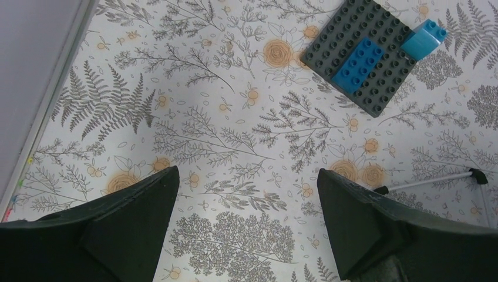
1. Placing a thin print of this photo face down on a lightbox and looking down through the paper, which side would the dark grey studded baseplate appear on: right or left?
left
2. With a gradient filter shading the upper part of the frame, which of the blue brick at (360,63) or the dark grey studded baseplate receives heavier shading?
the dark grey studded baseplate
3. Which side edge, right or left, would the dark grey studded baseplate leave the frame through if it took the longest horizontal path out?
left
